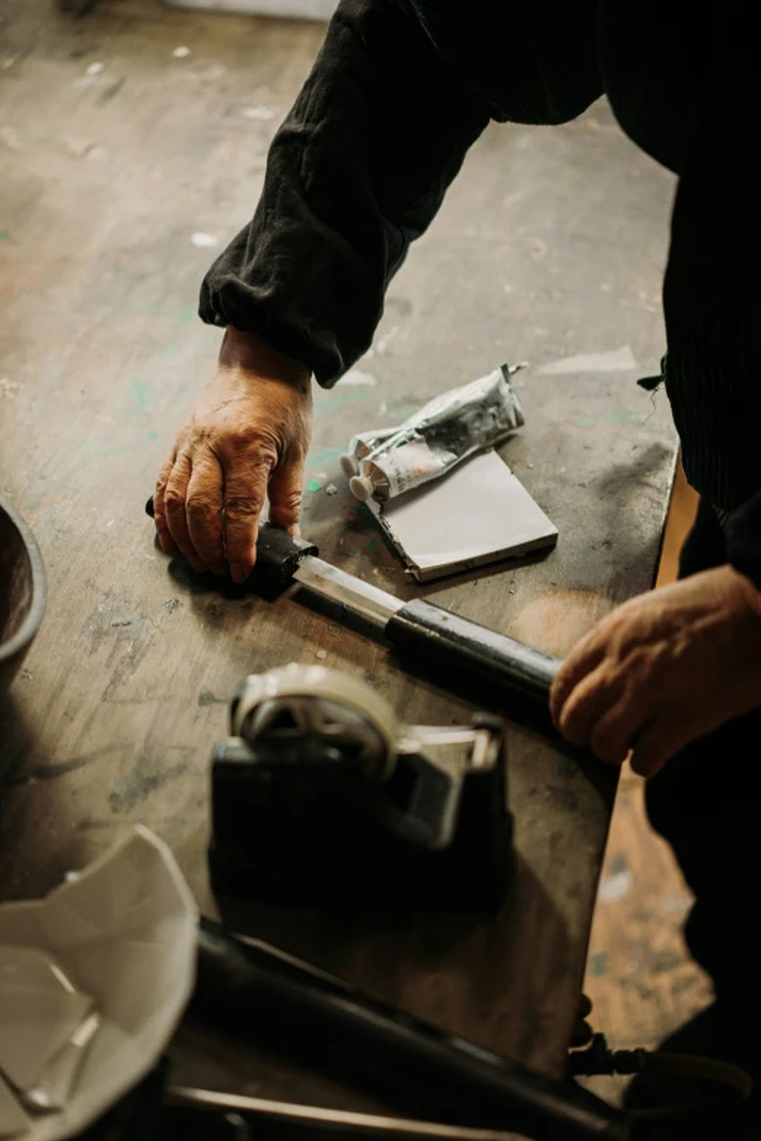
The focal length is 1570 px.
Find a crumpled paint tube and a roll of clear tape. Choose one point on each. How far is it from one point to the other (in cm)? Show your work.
Crumpled paint tube: at (441, 436), depth ≈ 93.6 cm
Roll of clear tape: at (319, 714), depth ≈ 69.5 cm
Offset in the image plane ≈ 15.7 cm
Depth offset = 93.6 - 69.5 = 24.1 cm
Straight-line distance = sqrt(offset in the image plane^2 + depth offset^2) = sqrt(15.7^2 + 24.1^2) = 28.8 cm
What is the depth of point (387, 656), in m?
0.83
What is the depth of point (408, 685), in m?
0.82
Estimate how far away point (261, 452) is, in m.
0.87
